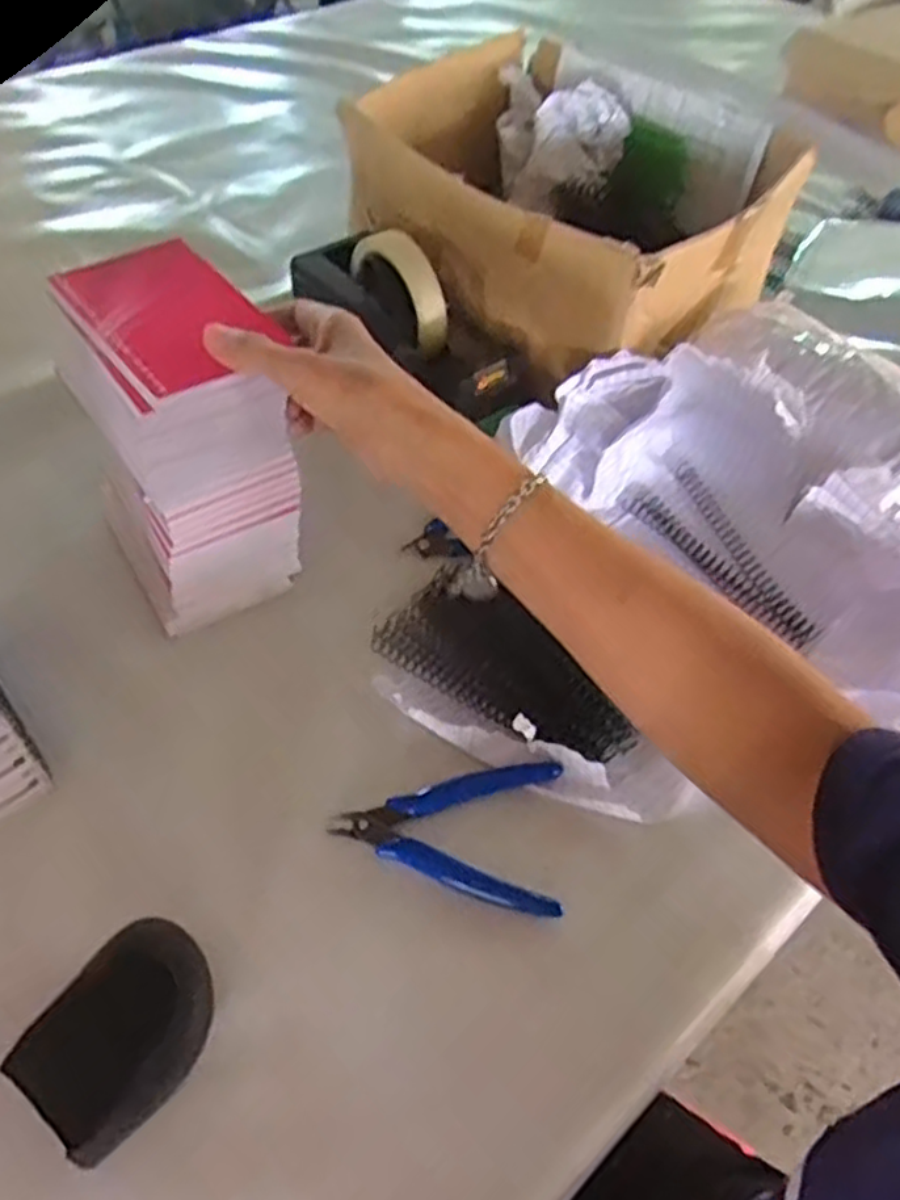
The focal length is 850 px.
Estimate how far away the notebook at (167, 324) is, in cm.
44.9
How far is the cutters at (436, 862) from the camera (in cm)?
45.4
